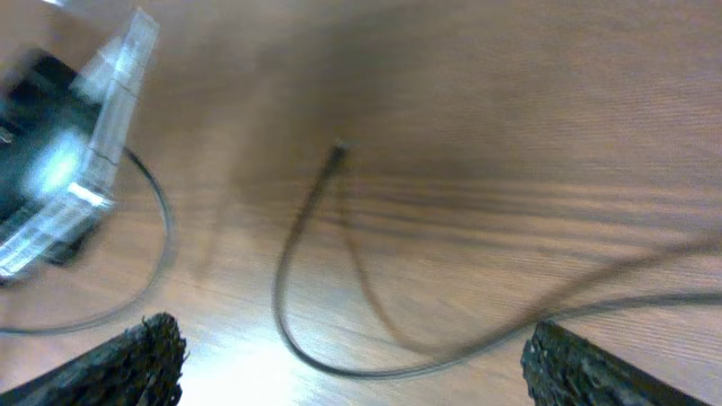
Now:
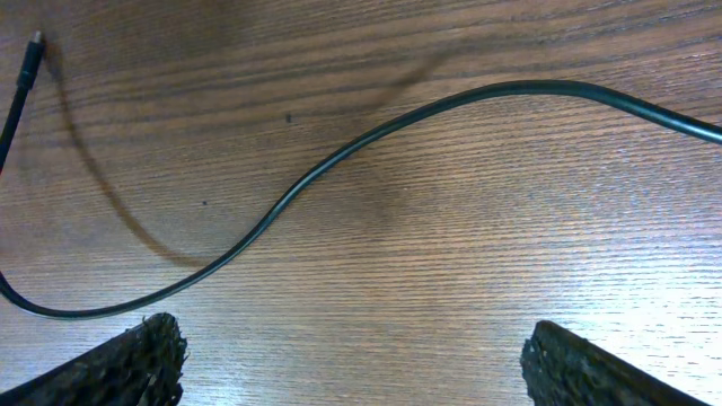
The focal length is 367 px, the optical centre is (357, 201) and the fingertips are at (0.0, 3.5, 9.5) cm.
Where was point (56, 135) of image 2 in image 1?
[331, 213]
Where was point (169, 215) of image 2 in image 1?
[408, 303]
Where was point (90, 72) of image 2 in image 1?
[370, 174]
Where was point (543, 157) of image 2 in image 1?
out of view
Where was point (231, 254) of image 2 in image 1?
[463, 358]
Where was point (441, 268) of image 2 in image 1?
out of view
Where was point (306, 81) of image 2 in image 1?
[570, 223]
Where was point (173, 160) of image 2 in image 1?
[422, 258]
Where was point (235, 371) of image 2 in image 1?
out of view
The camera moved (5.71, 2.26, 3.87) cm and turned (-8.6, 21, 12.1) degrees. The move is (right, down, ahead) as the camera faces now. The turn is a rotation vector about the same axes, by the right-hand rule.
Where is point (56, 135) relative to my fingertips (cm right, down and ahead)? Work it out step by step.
In image 1: (331, 213)
Lens distortion: small
With the camera's turn undone = (331, 213) rotated by (8.6, -21, -12.1) degrees = (183, 177)
Parallax in x = 183 - 56 = 127 px
Pixels from centre = 183 - 357 = -174 px
Depth = (focal length * move right - pixels from centre * move ahead) / parallax = (367 * 5.71 - (-174) * 3.87) / 127 = (2095.57 - (-673.38)) / 127 = 2768.95 / 127 = 21.8 cm
Right of the camera ~ -18.2 cm
Down from the camera ~ -4.0 cm
From the fingertips = (right, down, depth) - fingertips = (-18.2, -4.0, 21.8) - (0.0, 3.5, 9.5) = (-18.2, -7.5, 12.3) cm
If I closed now, would that point be between the fingertips? no
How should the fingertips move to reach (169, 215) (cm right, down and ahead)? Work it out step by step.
In image 1: (408, 303)
Lens distortion: small
With the camera's turn undone = (408, 303) rotated by (8.6, -21, -12.1) degrees = (287, 248)
Parallax in x = 287 - 169 = 118 px
Pixels from centre = 287 - 357 = -70 px
Depth = (focal length * move right - pixels from centre * move ahead) / parallax = (367 * 5.71 - (-70) * 3.87) / 118 = (2095.57 - (-270.9)) / 118 = 2366.47 / 118 = 20.1 cm
Right of the camera = (x - centre x) * depth / focal length = (169 - 357) * 20.1 / 367 = -10.3 cm
Down from the camera = (y - centre y) * depth / focal length = (215 - 201) * 20.1 / 367 = 0.8 cm
From the fingertips = (right, down, depth) - fingertips = (-10.3, 0.8, 20.1) - (0.0, 3.5, 9.5) = (-10.3, -2.7, 10.6) cm
If I closed now, would that point be between the fingertips? no
